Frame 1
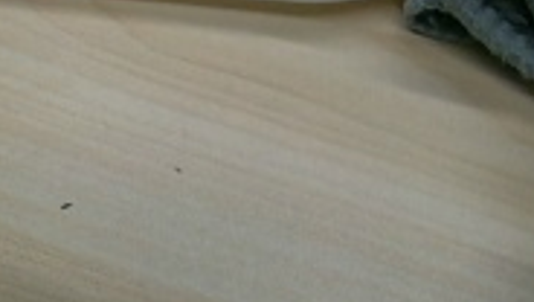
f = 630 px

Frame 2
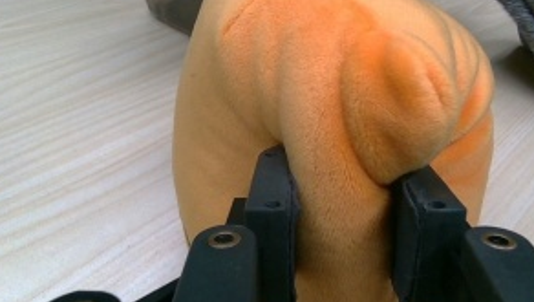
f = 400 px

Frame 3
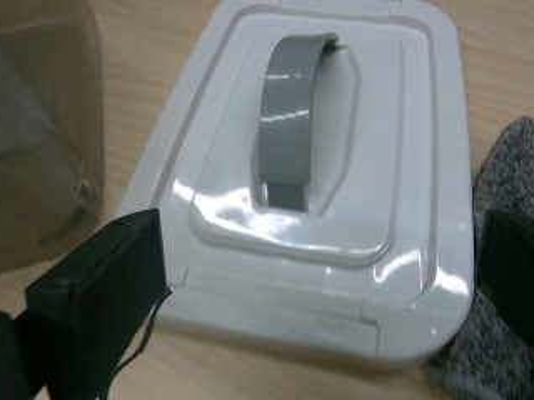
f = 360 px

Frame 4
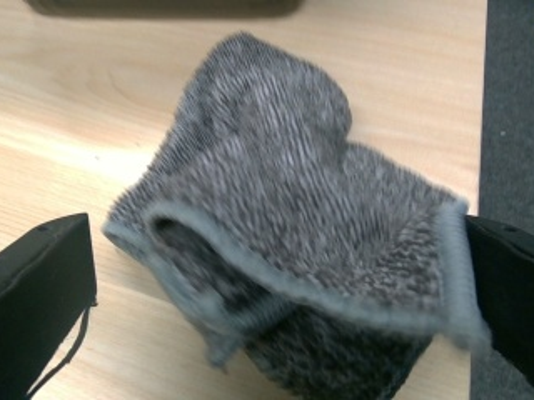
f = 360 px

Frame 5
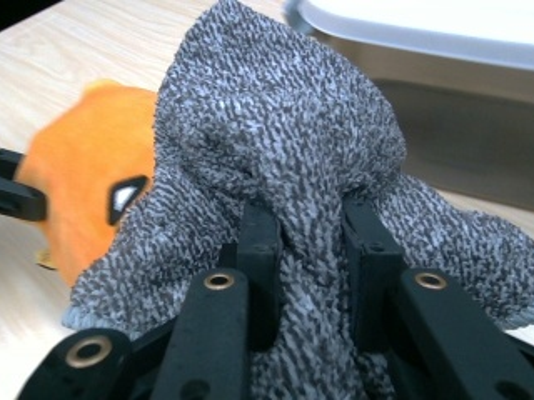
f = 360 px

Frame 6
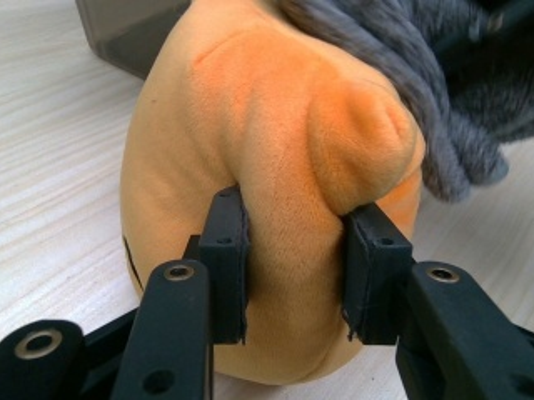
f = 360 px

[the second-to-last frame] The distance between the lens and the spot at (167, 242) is 0.096 metres.
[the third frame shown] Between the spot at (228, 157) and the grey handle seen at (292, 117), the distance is 0.048 metres.
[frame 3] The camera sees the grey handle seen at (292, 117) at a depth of 0.162 metres.
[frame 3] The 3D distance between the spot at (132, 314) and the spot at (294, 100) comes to 0.117 metres.
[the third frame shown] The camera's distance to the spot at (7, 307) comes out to 0.176 metres.
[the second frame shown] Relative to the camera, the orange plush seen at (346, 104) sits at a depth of 0.085 metres.
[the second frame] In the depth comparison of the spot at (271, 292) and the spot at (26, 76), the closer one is the spot at (271, 292).
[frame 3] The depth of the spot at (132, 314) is 0.077 metres.
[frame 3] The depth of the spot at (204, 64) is 0.234 metres.
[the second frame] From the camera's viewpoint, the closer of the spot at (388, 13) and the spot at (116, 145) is the spot at (388, 13).
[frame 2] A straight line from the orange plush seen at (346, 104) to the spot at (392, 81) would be 0.011 metres long.
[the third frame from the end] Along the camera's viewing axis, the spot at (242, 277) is 0.116 metres out.
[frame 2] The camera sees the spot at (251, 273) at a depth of 0.064 metres.
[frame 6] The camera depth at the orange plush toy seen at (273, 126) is 0.086 metres.
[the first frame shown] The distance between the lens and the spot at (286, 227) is 0.117 metres.
